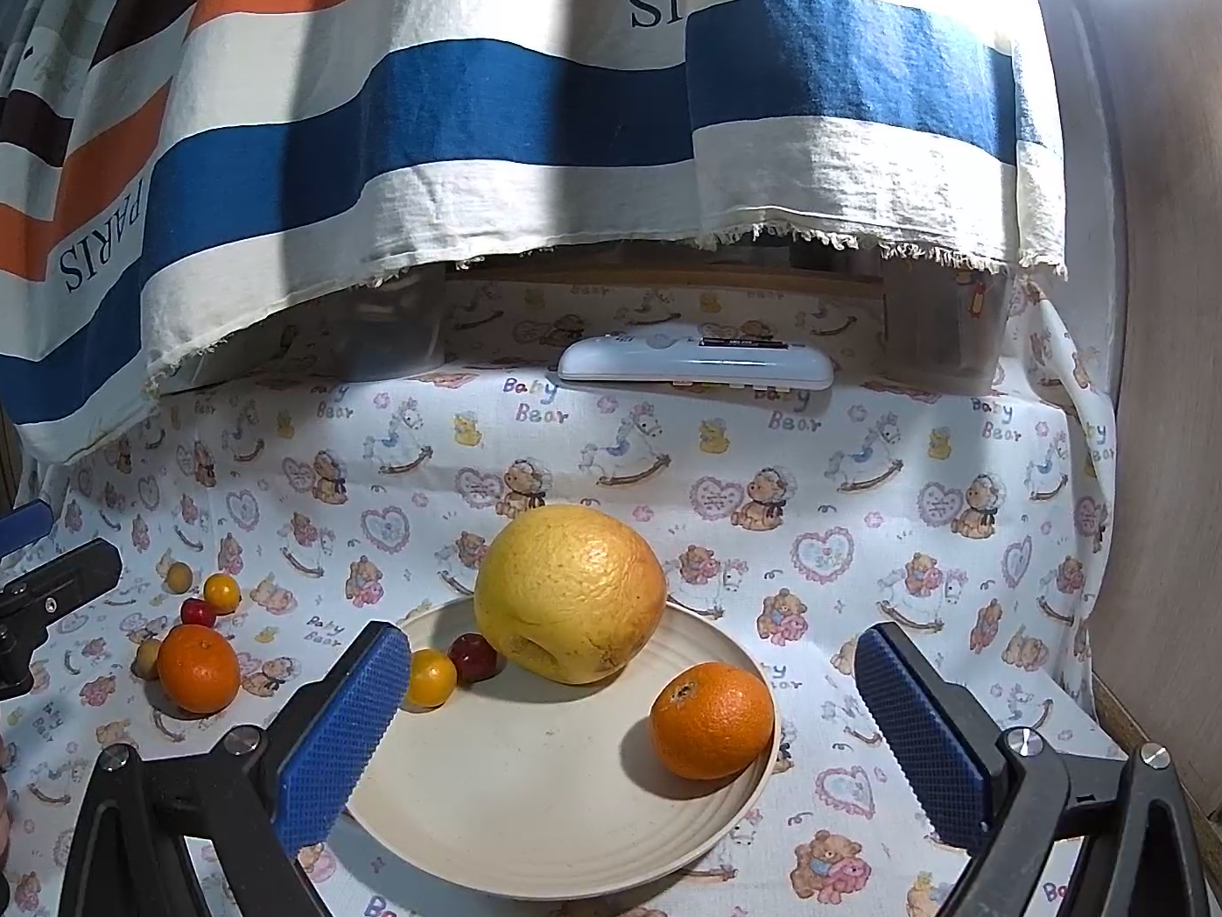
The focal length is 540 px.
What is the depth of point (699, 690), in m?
0.20
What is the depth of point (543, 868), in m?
0.15
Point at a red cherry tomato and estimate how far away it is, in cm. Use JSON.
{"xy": [470, 657], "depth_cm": 25.1}
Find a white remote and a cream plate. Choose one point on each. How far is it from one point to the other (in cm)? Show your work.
White remote: at (698, 359), depth ≈ 26.0 cm
Cream plate: at (547, 826), depth ≈ 17.2 cm
Gap in the image plane ≈ 20.2 cm
Depth gap = 26.0 − 17.2 = 8.8 cm
Straight-line distance = √(gap in the image plane² + depth gap²) = √(20.2² + 8.8²) = 22.0 cm
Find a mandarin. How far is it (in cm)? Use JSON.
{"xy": [711, 721], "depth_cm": 18.3}
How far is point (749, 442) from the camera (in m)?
0.28
